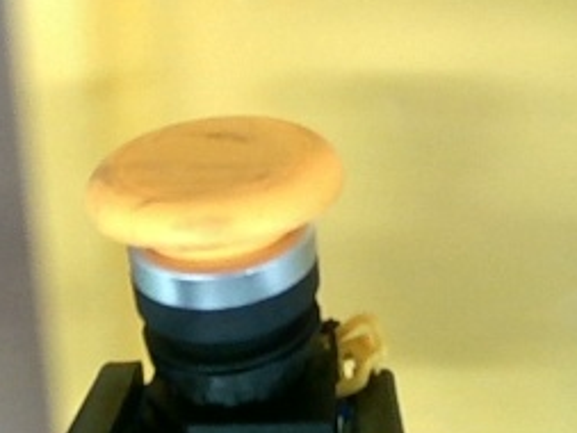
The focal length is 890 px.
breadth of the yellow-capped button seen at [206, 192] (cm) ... 3.9
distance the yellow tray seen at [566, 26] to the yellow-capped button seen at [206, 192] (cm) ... 11.4
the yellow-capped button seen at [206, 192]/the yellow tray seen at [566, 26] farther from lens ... yellow tray
